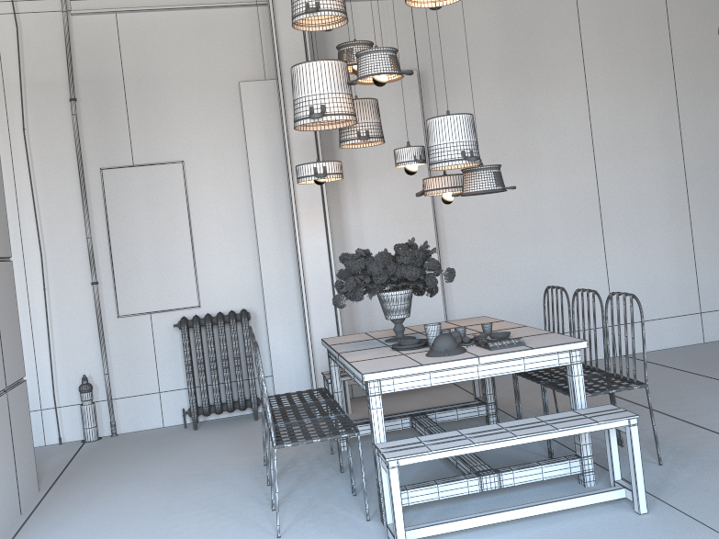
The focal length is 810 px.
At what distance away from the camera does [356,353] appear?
4932 millimetres

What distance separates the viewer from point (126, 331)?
738 cm

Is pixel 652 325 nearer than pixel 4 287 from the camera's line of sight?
No

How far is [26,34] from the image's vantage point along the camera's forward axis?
719 centimetres

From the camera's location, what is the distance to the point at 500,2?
7.88 metres

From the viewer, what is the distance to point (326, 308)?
7034mm

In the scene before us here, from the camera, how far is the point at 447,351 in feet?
14.5

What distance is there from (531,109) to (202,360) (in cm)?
395

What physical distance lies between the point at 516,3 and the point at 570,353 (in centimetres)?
473

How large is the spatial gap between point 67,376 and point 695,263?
619cm

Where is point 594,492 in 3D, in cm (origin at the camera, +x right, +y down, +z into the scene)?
(116, 110, 400)

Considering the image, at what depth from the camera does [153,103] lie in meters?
7.38

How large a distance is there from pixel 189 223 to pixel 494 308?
9.85 feet

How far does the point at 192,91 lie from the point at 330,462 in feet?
12.2

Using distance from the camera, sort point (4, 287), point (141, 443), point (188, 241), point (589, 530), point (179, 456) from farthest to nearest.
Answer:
point (188, 241) → point (141, 443) → point (179, 456) → point (4, 287) → point (589, 530)

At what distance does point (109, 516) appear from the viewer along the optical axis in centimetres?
499

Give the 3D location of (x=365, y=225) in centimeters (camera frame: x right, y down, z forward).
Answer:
(5, -41, 754)

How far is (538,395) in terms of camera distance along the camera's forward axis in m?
6.82

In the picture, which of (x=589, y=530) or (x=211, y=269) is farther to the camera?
(x=211, y=269)

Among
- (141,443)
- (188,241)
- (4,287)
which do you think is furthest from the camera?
(188,241)

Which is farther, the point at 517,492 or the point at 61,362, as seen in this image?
the point at 61,362

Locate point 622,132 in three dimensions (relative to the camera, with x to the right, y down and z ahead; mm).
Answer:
(2674, -1393, 8122)

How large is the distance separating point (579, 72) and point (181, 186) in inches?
160
